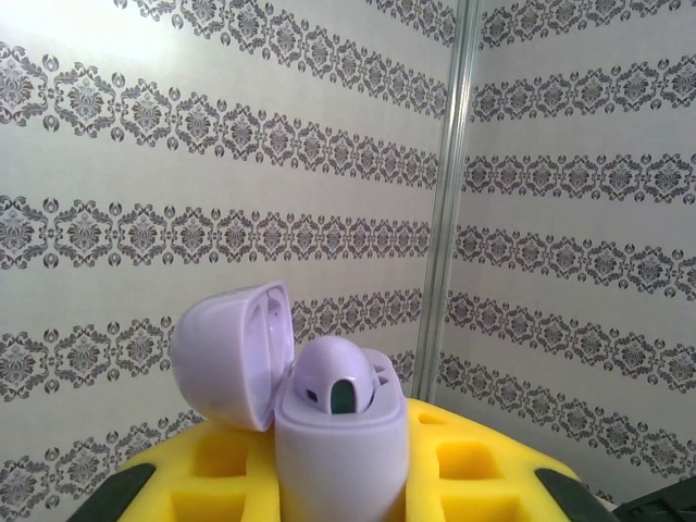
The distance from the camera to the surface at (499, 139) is 78.9 centimeters.
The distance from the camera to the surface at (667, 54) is 60.5 centimeters.
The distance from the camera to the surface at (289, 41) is 58.0 centimeters.
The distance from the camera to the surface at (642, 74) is 62.6 centimeters.
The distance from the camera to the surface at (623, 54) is 64.3 centimeters.
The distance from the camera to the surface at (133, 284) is 48.9 centimeters.
